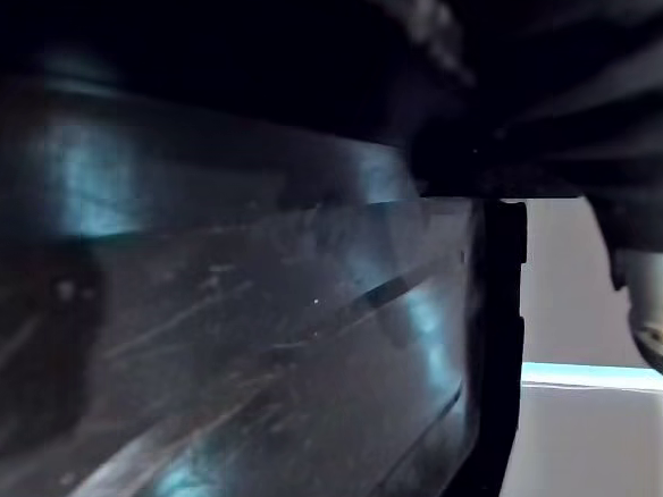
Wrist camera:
Please tell me the depth of pixel (614,220) as seen from the camera. (in metres) Just the number.
0.102

Please tell me the depth of pixel (16,298) as seen from the camera. (in metres) Just the number.
0.039

Please tell me the depth of pixel (259,404) as seen from the camera. (in metres) Just the number.
0.065

Please tell me the depth of pixel (231,493) as seen from the camera. (in metres) Just the number.
0.060

Please tell me the depth of pixel (234,186) as seen from the camera. (in metres) Just the number.
0.064

Please tell me the depth of pixel (352,276) as seen from the camera. (in metres) Just the number.
0.101

